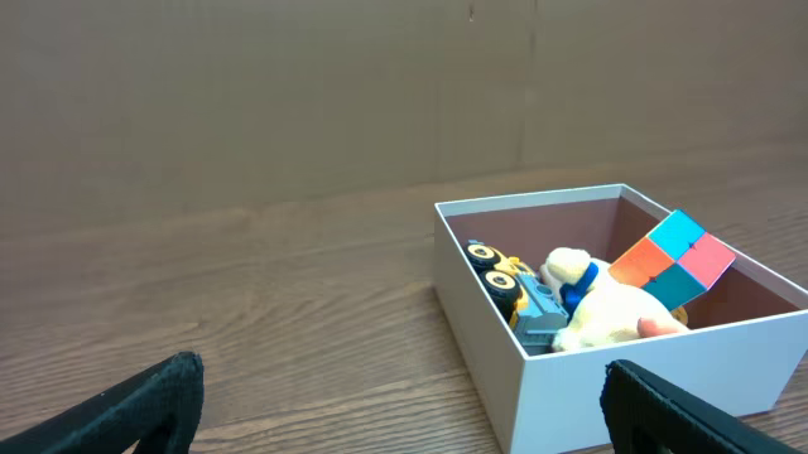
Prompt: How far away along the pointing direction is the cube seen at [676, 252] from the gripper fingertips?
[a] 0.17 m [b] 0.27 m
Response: a

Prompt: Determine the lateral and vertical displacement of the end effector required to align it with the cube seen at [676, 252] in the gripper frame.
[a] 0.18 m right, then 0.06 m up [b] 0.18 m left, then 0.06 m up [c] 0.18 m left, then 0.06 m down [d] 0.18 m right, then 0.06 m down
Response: d

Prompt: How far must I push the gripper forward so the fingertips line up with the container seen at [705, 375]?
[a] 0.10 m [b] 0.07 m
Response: a

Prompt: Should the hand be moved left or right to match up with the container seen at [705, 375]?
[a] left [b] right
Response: b

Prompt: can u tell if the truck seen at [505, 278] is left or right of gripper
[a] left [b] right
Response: b

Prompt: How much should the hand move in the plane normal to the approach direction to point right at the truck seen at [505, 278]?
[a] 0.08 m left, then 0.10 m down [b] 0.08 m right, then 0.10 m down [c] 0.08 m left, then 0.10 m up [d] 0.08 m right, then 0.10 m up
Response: b

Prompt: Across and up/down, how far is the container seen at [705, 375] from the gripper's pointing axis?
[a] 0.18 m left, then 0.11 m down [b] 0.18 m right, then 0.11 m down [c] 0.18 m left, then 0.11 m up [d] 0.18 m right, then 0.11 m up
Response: b

